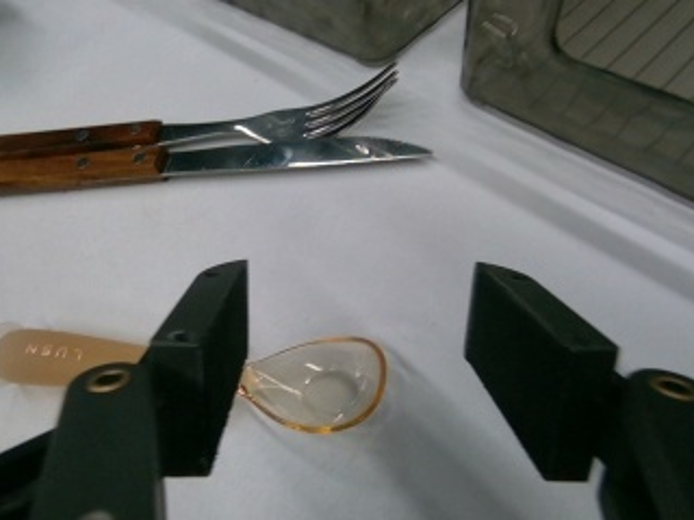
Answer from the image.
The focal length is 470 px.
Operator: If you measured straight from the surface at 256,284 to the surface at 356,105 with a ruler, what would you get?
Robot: 84 mm
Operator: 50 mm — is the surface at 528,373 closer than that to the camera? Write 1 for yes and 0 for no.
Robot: 0
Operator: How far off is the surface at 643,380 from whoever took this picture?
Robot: 70 mm
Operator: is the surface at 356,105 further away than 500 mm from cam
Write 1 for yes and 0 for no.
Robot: 0
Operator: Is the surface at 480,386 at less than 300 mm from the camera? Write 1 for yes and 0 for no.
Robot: 1
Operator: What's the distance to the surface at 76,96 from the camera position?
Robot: 237 mm
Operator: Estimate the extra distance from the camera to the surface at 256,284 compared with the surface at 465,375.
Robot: 26 mm
